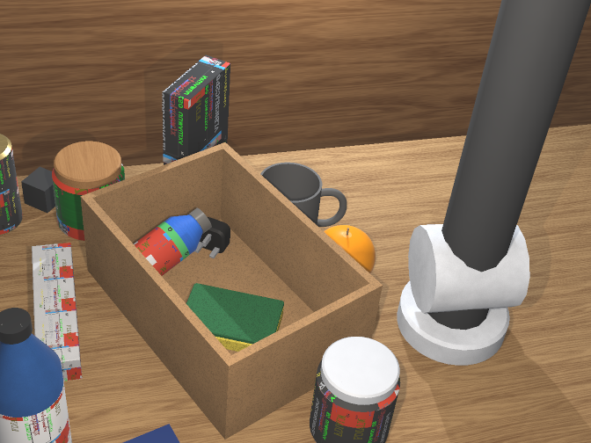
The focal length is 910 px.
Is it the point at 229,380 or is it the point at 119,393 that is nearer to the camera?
the point at 229,380

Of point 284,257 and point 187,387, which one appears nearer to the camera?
point 187,387

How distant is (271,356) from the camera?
0.91m

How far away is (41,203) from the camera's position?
118.8 cm

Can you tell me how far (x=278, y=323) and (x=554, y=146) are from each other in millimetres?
600

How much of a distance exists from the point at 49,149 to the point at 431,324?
76.6 centimetres

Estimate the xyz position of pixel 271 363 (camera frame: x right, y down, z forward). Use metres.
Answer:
(-0.025, 0.144, 0.923)

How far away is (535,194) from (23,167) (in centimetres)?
83.0

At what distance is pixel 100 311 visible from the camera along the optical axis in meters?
1.07

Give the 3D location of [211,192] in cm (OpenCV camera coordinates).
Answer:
(-10.8, -3.8, 116.7)

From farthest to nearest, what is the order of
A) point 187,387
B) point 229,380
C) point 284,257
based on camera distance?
point 284,257
point 187,387
point 229,380

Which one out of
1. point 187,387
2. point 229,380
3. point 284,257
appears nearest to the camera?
point 229,380

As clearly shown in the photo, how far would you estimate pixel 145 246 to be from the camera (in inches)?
42.42

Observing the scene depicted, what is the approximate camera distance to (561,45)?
802mm

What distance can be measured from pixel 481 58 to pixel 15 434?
1098 millimetres

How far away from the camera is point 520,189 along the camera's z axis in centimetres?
91.6

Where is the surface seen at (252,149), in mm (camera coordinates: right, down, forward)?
(-76, -128, 1620)

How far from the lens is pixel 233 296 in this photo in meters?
1.07

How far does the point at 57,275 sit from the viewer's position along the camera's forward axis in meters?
1.06

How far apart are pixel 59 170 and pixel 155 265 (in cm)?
16.8

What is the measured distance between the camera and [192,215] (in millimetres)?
1109

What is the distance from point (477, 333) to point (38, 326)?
19.54 inches

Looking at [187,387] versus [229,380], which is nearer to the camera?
[229,380]
